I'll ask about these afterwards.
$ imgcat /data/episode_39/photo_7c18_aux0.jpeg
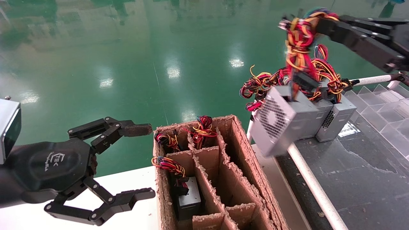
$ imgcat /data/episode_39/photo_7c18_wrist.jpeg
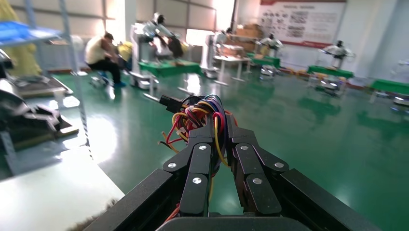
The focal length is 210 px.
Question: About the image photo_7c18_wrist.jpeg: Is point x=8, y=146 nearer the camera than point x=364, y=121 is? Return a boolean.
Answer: true

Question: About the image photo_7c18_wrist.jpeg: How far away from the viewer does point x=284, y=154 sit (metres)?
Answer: 2.69 m

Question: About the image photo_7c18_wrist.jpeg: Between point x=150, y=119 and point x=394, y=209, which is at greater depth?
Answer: point x=150, y=119

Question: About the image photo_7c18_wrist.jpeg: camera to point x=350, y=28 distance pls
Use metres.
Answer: 5.44 m

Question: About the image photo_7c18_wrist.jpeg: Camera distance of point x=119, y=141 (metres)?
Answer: 2.47 m

